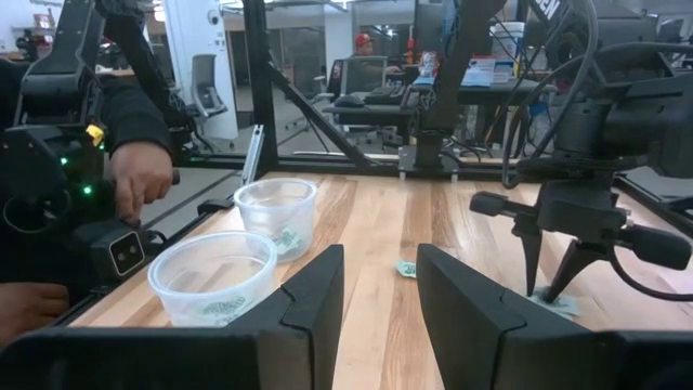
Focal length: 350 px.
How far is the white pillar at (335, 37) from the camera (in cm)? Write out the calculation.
Real size ~ 32.3 cm
Edge pixels: (325, 38), (354, 37)
Apparent size = sqrt((354 - 325)**2 + (38 - 37)**2) = 29 px
Depth = focal length * real size / apparent size = 350 * 32.3 / 29 = 389.8 cm
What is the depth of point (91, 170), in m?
0.430
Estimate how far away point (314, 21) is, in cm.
380.6
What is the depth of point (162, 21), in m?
3.534
